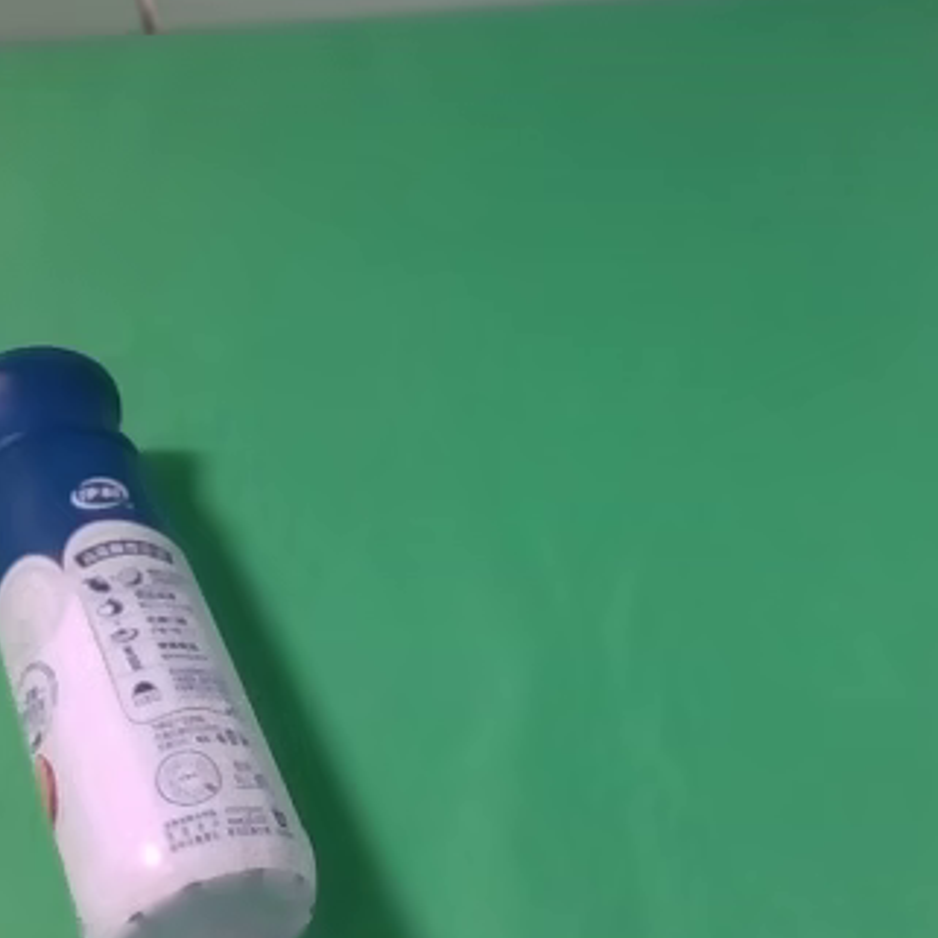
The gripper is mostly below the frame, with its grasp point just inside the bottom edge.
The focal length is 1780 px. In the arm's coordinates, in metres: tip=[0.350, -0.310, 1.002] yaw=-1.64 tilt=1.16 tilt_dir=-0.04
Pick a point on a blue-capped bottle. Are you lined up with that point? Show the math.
Blue-capped bottle: pixel (127, 682)
Where the gripper would land if it went straight down: below the picture
Gap right in the picture ≈ -0.102 m
Gap up in the picture ≈ 0.178 m
Picture right, in the arm's axes = (cos(yaw), sin(yaw)) = (cos(-1.64), sin(-1.64)) = (-0.069, -0.998)
Picture up, in the arm's axes = (-sin(yaw), cos(yaw)) = (0.998, -0.069)
Move = gap right × picture right + gap up × picture up = -0.102 × (-0.069, -0.998) + 0.178 × (0.998, -0.069) = (0.185, 0.090) m
Target = tip + move = (0.350, -0.310) + (0.185, 0.090) = (0.535, -0.220) m
Length of the move = √(0.185² + 0.090²) = 0.206 m
Lined up (within 0.02 m)? 0.206 ≥ 0.02, so no
